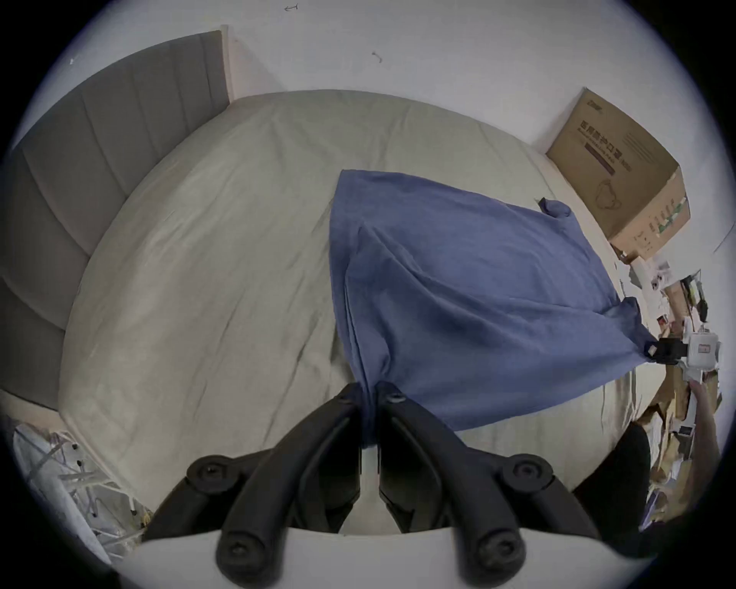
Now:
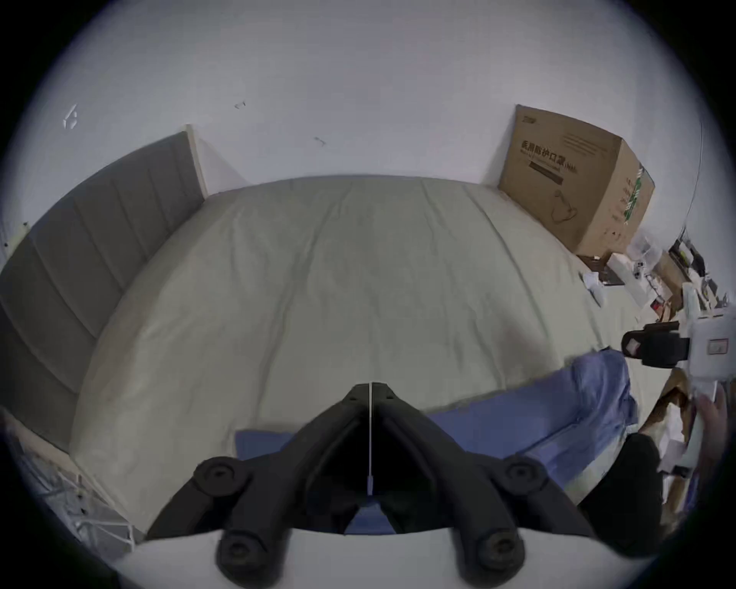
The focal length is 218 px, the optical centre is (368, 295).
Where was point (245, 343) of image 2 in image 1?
[308, 245]
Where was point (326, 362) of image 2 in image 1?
hidden
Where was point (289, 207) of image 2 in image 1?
[343, 112]
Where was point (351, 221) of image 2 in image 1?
[419, 139]
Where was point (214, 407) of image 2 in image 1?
[262, 331]
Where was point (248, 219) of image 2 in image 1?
[293, 118]
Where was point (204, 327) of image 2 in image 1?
[244, 224]
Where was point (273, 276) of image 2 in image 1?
[339, 174]
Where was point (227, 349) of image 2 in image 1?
[281, 252]
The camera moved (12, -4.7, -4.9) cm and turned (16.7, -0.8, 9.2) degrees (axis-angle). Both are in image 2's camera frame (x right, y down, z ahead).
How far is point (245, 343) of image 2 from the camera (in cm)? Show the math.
In image 1: (308, 245)
Lens distortion: too large to triangulate
Depth by eye ~ 29.1 cm
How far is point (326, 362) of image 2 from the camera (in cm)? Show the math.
In image 1: hidden, so can't triangulate
Depth by eye ~ 28.2 cm
